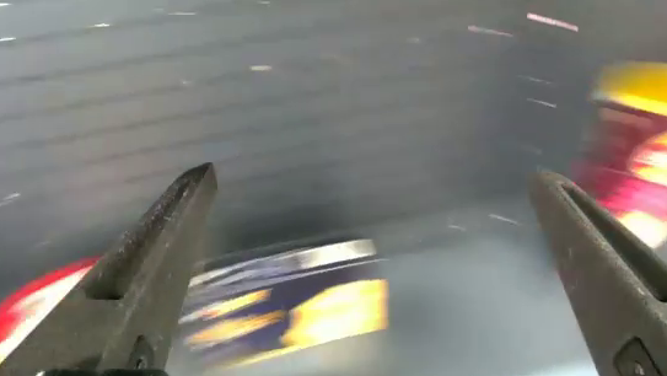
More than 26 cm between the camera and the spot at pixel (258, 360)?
yes
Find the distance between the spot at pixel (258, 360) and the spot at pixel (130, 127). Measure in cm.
approx 23.2 cm
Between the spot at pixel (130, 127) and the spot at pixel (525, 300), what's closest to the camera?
Closer: the spot at pixel (130, 127)
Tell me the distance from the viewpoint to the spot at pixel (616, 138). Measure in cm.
It's 32.5 cm away.
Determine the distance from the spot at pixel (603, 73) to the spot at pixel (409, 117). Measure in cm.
I'd say 19.7 cm.
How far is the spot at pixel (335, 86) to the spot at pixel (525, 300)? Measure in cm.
~28.4 cm
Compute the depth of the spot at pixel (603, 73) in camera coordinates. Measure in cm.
39.1 cm or so.
